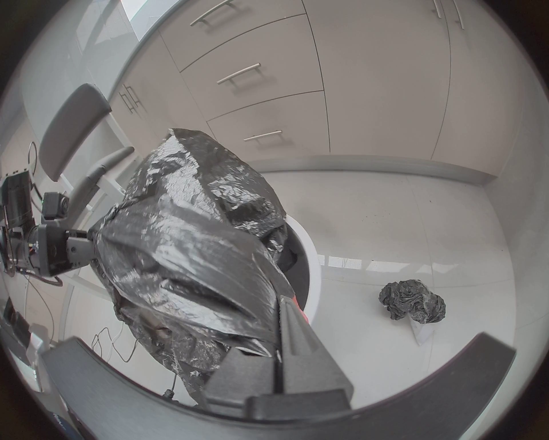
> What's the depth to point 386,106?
About 0.290 meters from the camera.
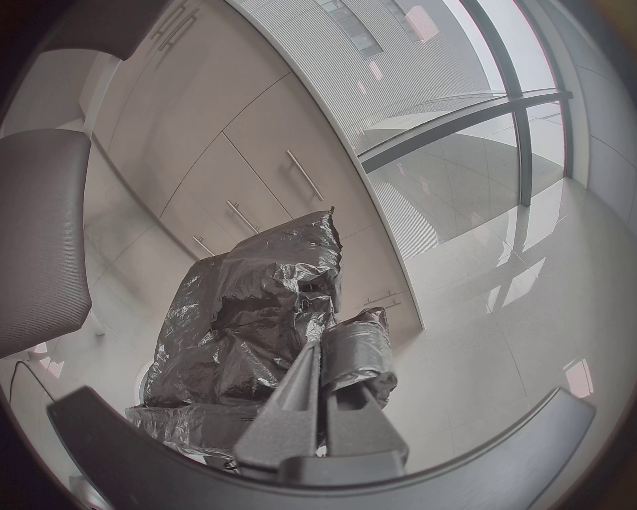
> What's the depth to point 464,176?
About 0.775 meters from the camera.
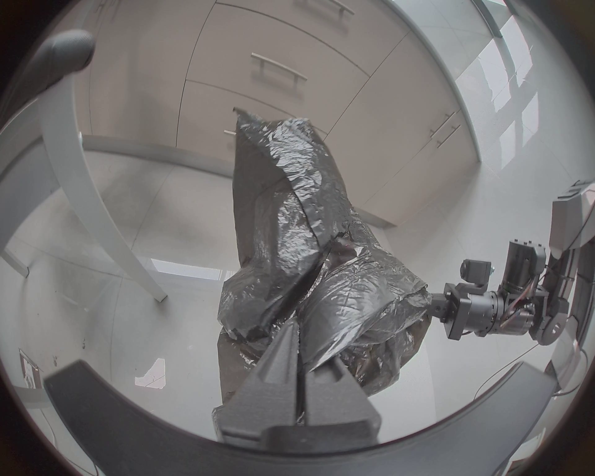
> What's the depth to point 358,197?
About 0.721 meters from the camera.
